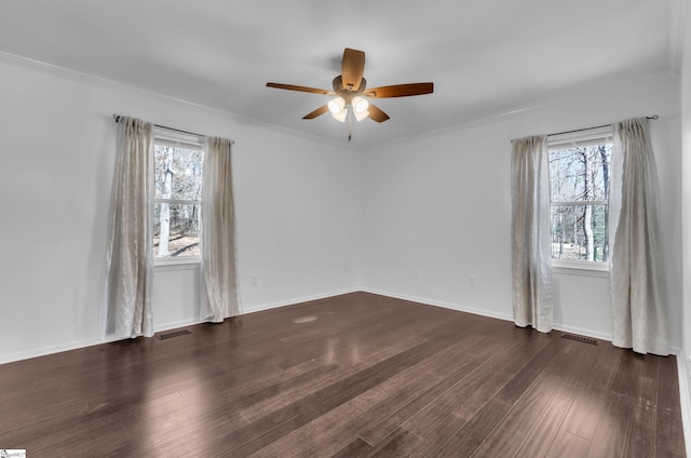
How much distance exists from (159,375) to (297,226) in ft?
9.03

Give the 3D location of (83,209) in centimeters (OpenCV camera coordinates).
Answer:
(-254, -19, 306)

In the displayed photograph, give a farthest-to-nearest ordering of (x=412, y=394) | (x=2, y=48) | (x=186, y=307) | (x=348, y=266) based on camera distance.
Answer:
(x=348, y=266)
(x=186, y=307)
(x=2, y=48)
(x=412, y=394)

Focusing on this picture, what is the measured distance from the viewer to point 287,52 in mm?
2607

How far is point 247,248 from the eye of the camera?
4.26 metres

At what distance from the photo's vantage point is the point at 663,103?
117 inches

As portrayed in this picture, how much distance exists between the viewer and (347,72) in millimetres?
2408

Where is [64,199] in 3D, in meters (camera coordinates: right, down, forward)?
(-2.65, -0.28, 2.97)

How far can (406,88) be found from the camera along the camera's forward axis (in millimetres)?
2498

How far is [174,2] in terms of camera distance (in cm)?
207

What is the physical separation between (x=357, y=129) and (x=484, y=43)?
2.37m

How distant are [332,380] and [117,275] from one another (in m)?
2.42

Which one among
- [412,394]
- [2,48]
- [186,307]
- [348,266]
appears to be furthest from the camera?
[348,266]

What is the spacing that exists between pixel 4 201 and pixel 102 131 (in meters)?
1.00

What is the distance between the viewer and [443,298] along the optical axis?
4.61 m

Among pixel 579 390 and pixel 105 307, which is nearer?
pixel 579 390

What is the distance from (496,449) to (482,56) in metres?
2.84

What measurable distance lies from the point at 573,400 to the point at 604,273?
1799 mm

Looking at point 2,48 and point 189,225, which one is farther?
point 189,225

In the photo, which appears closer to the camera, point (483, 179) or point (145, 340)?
point (145, 340)

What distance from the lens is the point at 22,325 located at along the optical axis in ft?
9.11

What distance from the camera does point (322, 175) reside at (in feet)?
17.1

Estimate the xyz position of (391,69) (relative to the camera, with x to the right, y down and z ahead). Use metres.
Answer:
(0.42, -1.45, 2.86)
